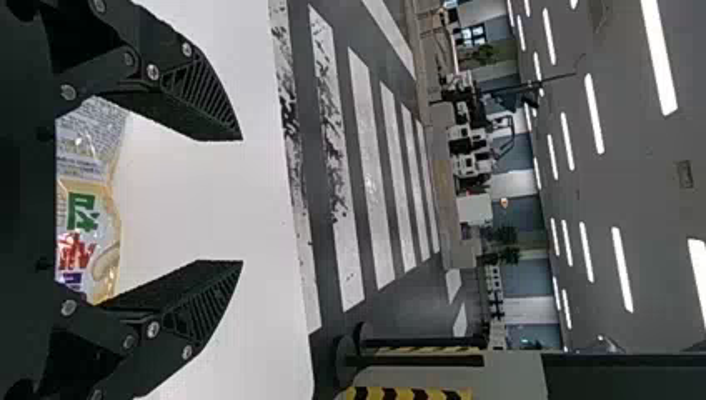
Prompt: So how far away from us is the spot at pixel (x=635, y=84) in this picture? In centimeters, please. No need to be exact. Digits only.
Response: 399

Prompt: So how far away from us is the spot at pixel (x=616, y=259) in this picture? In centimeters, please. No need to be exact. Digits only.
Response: 549

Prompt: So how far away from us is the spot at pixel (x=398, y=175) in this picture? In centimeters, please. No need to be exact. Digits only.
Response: 442

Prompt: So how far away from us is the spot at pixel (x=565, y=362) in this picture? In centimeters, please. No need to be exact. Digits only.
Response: 132

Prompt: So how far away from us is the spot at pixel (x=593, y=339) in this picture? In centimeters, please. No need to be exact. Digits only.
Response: 786

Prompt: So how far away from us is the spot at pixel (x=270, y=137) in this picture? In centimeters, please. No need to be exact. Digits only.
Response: 63

